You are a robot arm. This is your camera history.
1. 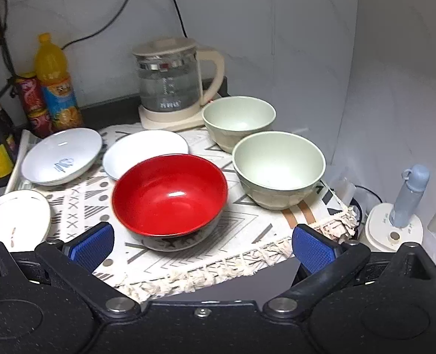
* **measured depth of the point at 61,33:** 53.9 centimeters
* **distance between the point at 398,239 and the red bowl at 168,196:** 64.0 centimeters
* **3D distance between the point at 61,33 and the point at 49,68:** 11.3 centimeters
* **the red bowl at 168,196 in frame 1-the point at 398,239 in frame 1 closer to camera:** the red bowl at 168,196 in frame 1
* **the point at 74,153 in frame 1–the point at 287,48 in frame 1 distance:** 70.2 centimeters
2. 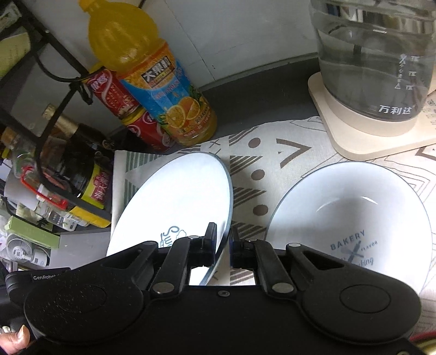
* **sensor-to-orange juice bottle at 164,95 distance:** 23.0 centimeters
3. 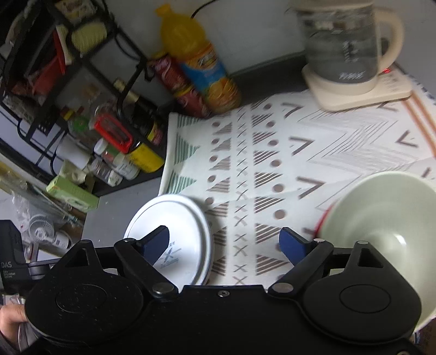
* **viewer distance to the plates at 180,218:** 31.7 centimeters
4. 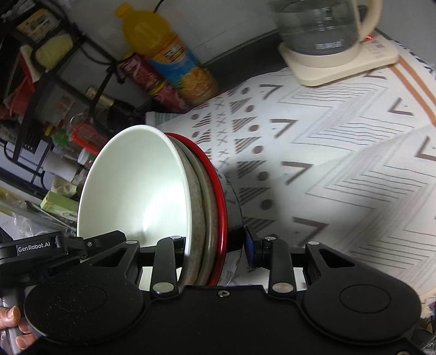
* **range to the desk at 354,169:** 21.4 centimeters
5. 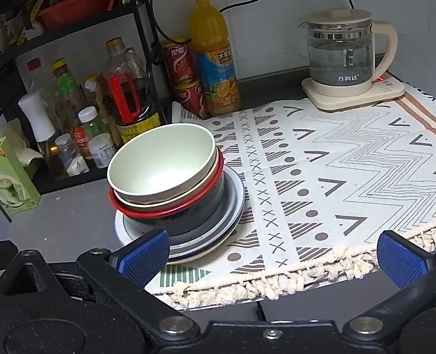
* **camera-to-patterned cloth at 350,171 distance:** 48.9 centimeters
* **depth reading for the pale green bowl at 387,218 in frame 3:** 16.3 centimeters
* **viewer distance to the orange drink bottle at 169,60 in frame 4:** 31.4 centimeters
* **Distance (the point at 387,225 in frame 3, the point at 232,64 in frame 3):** 44.5 centimeters
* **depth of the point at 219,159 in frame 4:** 33.6 centimeters
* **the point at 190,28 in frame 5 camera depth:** 62.6 centimeters
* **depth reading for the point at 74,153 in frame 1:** 57.4 centimeters
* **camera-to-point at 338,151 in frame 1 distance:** 118.8 centimeters
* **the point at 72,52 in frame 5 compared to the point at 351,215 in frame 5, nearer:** the point at 351,215 in frame 5
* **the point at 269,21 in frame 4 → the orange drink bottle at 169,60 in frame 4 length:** 23.1 centimeters
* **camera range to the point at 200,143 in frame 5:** 44.9 centimeters
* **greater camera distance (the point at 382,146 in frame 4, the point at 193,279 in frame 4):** the point at 382,146 in frame 4
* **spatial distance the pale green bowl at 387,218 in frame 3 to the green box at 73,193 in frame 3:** 68.9 centimeters
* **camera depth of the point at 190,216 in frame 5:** 39.6 centimeters
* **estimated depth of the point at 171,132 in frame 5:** 47.4 centimeters
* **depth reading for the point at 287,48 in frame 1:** 80.3 centimeters
